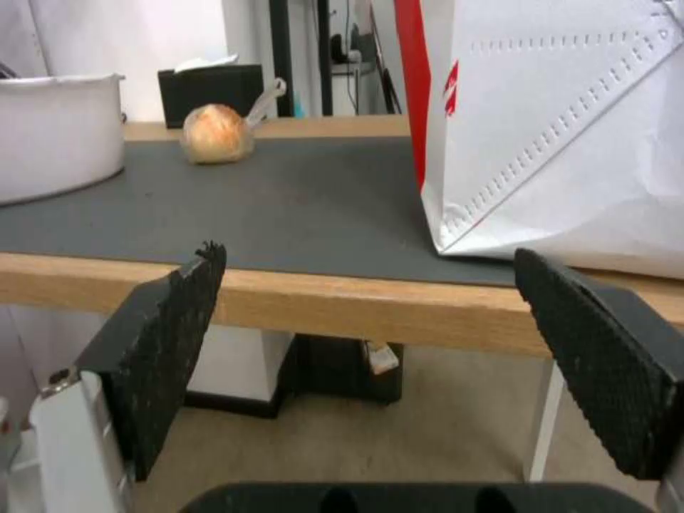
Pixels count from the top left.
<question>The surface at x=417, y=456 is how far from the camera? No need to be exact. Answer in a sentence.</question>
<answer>In this image, the depth of the surface at x=417, y=456 is roughly 41 inches.</answer>
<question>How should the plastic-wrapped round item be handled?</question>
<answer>Grip it gently so it doesn't get squashed.</answer>
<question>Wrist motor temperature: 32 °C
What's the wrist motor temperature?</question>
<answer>32 °C</answer>
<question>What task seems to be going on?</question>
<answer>Possibly picking up tabletop items</answer>
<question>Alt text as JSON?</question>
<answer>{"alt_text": "Two black gripper fingers in front of a grey-topped table holding a white container, a plastic-wrapped round item and a large white and red bag."}</answer>
